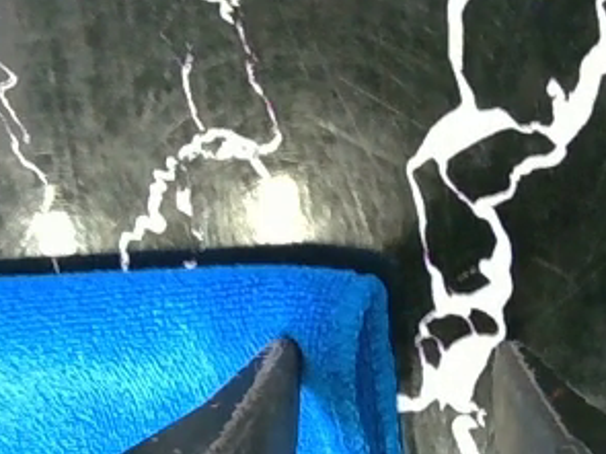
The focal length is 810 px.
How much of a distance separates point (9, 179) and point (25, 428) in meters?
0.05

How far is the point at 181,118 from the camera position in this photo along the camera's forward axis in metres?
0.16

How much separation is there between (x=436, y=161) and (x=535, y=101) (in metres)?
0.02

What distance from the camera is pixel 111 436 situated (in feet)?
0.58

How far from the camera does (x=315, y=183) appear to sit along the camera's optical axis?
15.2 centimetres

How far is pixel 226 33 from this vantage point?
0.15m

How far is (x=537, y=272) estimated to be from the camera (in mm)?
142

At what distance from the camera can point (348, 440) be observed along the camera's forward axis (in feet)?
0.51

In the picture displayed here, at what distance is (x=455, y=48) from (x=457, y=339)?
2.11 inches

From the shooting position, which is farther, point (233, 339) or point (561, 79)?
point (233, 339)

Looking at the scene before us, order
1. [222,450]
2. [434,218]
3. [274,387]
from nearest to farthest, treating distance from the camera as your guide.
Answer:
[222,450]
[274,387]
[434,218]

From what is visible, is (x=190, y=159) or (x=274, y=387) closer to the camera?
(x=274, y=387)

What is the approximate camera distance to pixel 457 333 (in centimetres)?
15.0

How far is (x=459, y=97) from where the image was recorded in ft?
0.46

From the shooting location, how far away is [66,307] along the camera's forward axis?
0.559 ft

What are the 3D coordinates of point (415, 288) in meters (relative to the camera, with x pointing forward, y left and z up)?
(0.150, -0.021, -0.012)

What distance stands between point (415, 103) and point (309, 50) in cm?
2.1

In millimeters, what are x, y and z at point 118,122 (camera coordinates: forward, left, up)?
(161, 35, 20)

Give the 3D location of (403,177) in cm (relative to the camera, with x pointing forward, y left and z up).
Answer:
(14.6, -1.8, 0.9)

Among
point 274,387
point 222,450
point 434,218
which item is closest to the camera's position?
point 222,450

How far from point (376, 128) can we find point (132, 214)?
53 millimetres

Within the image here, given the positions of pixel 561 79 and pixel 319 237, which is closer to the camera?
pixel 561 79

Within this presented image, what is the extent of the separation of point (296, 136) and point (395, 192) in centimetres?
2.1
